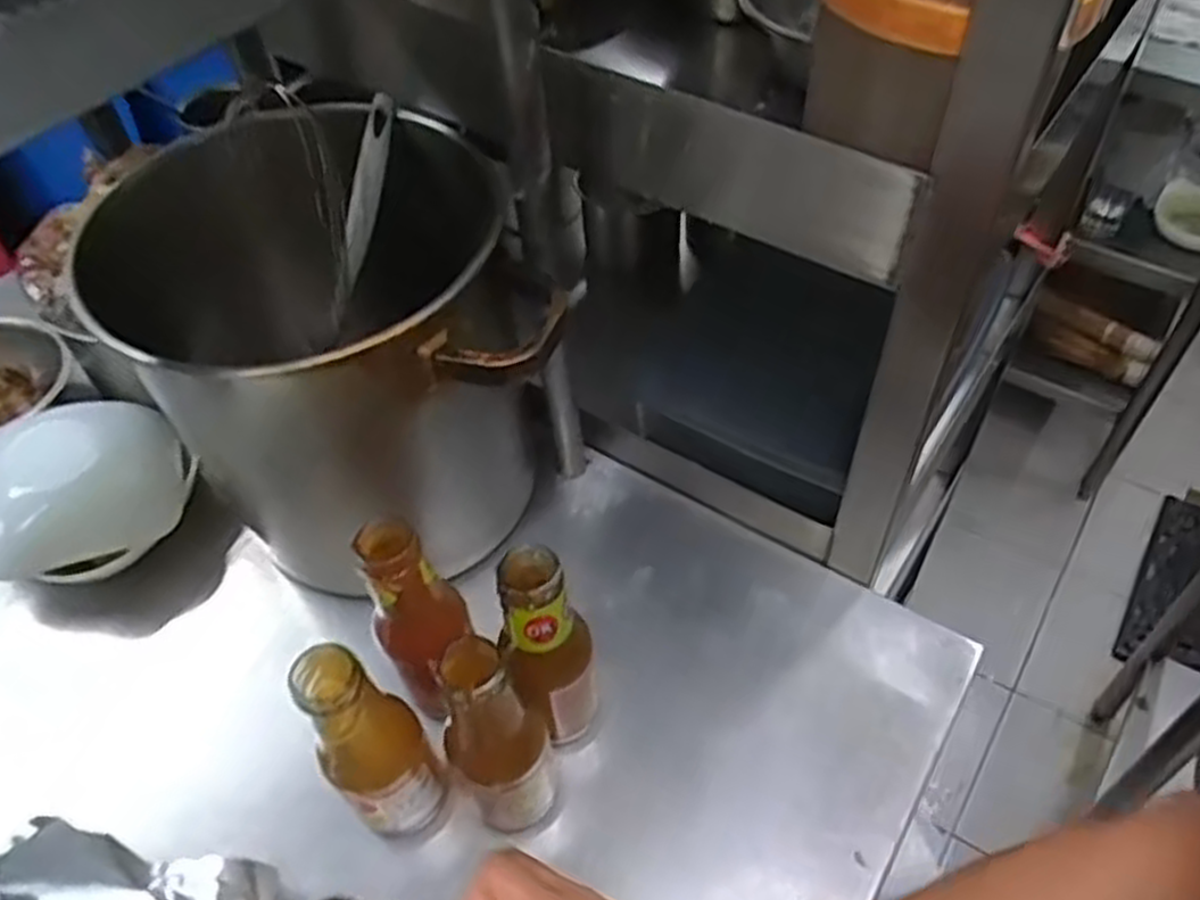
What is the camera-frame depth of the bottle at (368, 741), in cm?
53.0
